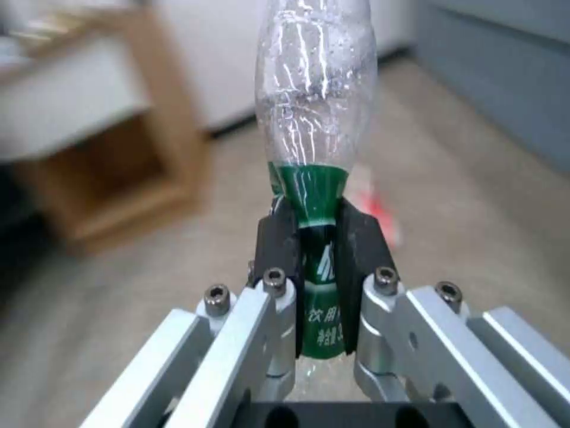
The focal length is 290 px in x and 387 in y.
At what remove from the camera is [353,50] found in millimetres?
120

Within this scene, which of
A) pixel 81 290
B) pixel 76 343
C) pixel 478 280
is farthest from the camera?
pixel 81 290

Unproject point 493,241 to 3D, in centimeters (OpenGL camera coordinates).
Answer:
(35.9, -3.3, -49.6)

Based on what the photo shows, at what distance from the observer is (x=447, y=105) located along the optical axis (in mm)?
791

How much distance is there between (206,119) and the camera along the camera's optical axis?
1149 mm

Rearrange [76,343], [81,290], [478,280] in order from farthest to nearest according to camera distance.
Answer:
[81,290] > [76,343] > [478,280]

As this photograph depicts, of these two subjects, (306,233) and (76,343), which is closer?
(306,233)

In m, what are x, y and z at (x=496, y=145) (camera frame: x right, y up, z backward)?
(0.466, 0.116, -0.637)

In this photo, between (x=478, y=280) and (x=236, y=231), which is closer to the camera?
(x=478, y=280)

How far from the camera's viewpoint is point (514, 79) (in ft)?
1.788

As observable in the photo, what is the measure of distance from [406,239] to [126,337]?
2.040 feet

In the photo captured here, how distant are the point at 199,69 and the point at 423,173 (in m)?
0.830

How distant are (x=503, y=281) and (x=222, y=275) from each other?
53.3 centimetres

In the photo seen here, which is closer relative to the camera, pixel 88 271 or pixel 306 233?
pixel 306 233

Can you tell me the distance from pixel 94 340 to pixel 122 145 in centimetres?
61.0

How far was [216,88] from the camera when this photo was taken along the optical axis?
43.49 inches

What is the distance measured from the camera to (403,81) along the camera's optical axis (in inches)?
37.47

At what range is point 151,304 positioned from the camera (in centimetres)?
68.5

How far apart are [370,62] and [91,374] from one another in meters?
0.729

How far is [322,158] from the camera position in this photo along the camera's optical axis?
11.7cm

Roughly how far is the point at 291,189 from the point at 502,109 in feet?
2.237

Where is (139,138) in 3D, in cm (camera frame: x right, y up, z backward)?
(-54.7, 21.7, -107.3)

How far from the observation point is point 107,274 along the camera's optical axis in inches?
32.51
